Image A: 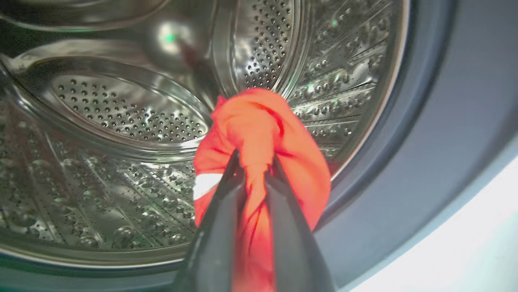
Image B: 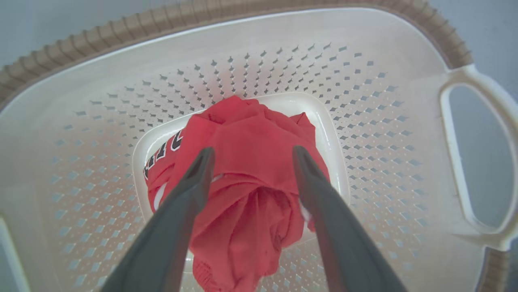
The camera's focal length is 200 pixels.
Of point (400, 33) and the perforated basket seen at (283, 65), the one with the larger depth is the perforated basket seen at (283, 65).
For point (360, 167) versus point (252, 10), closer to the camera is point (252, 10).
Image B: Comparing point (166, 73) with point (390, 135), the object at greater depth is point (390, 135).
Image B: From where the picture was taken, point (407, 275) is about 17.2cm away.
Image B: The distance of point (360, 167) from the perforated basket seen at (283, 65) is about 16.7cm.
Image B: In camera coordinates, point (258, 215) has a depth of 13.8cm.
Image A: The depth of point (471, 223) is 17.9cm.
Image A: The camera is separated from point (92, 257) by 15.7cm.
